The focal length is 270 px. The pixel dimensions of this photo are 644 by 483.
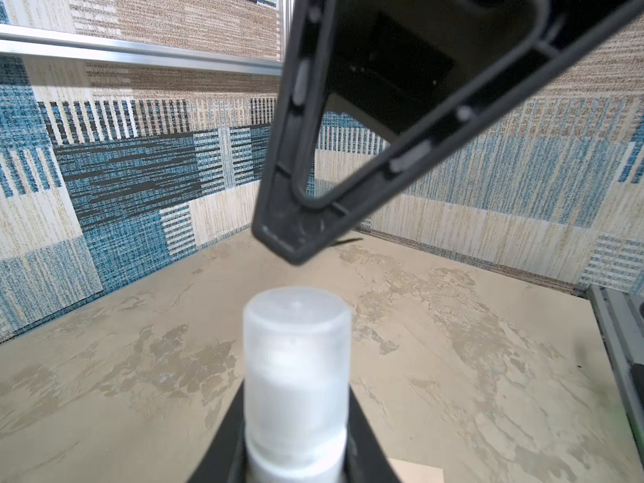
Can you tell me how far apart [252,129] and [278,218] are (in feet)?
2.405

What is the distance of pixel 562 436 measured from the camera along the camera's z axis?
1.054ft

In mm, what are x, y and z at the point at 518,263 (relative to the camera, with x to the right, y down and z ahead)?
(414, 42, 628)

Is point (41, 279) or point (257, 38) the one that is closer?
point (41, 279)

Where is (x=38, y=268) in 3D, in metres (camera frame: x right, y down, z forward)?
(-0.472, 0.043, 0.405)

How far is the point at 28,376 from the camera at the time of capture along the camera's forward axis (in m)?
0.322

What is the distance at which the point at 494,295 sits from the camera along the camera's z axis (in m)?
0.529

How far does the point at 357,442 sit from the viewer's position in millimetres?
67

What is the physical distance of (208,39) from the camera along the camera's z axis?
1.794ft

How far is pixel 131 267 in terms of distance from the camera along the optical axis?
0.531 metres

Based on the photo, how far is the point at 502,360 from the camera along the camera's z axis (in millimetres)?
402

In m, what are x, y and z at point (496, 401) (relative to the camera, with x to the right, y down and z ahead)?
(0.203, 0.176, 0.349)

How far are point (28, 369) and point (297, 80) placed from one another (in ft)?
1.689

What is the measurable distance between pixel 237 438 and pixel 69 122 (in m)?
0.561

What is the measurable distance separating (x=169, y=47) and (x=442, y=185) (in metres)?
0.615

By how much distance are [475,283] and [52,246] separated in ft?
2.510

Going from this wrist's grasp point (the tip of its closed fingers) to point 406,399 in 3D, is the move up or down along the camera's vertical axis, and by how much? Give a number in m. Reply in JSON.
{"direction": "down", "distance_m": 0.128}

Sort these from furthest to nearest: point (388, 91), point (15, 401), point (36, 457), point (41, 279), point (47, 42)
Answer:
point (41, 279), point (47, 42), point (15, 401), point (36, 457), point (388, 91)

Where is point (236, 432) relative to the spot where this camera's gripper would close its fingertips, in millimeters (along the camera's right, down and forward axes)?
(-11, -3, -28)

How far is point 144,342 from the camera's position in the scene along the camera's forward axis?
38.2cm

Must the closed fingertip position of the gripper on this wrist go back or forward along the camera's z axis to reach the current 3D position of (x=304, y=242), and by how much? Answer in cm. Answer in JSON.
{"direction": "back", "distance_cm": 3.2}

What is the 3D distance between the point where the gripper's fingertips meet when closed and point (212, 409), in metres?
0.280

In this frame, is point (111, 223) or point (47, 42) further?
point (111, 223)

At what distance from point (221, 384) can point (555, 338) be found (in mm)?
486

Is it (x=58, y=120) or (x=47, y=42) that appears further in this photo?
(x=58, y=120)

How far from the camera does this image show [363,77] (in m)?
0.107

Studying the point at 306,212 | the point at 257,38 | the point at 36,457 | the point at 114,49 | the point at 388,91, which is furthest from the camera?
the point at 257,38
